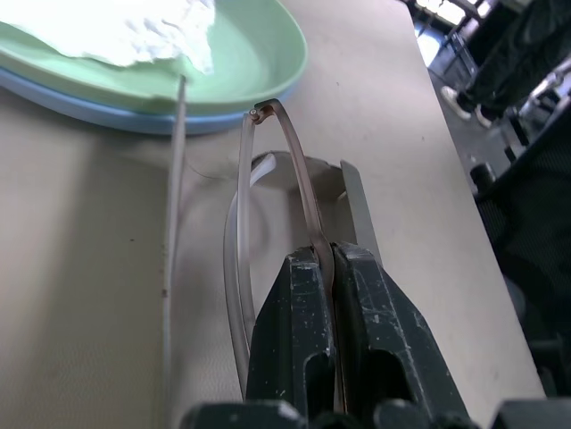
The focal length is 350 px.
<question>Could you work out the distance between the light blue plate at (89, 104) and pixel (271, 48)? I need it in centimetres. Number only.</question>
<answer>13</answer>
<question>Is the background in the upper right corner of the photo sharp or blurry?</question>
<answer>The background in the upper right corner is blurry.</answer>
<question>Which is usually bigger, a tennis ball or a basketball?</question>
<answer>A basketball is usually bigger than a tennis ball.</answer>
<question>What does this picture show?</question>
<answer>A dark gripper with thin looped fingertips reaches over a pale table holding stacked green and blue dishes with a crumpled white cloth or tissue, while a person's legs and a dark chair appear in the background.</answer>
<question>What's the distance to the light blue plate at (89, 104) from the camera position? I need it in centimetres. Number only.</question>
<answer>14</answer>
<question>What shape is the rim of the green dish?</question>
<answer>The rim of the green dish is rounded.</answer>
